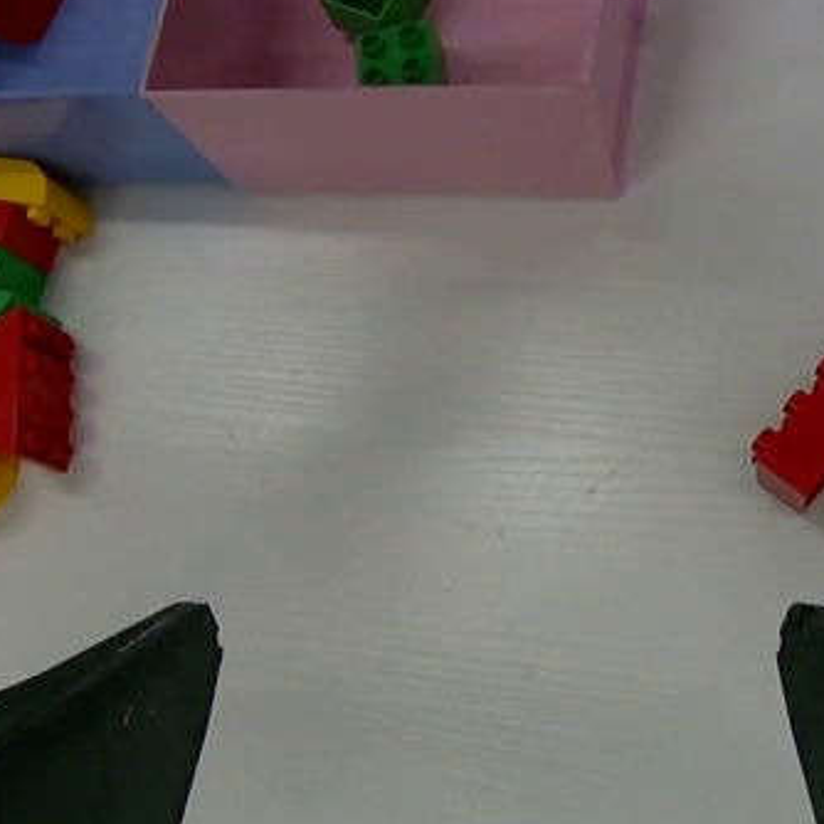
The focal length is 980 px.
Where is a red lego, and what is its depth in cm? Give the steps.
Position in the image: (25, 356)
Edges: (25, 309), (25, 457)
Size in pixels = 457 - 309 = 148 px
Actual size ≈ 6.2 cm
Depth = focal length · actual size / size in pixels = 980 · 6.2 / 148 = 41.1 cm
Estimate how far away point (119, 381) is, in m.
0.41
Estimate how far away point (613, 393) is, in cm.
35.1
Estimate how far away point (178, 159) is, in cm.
39.6
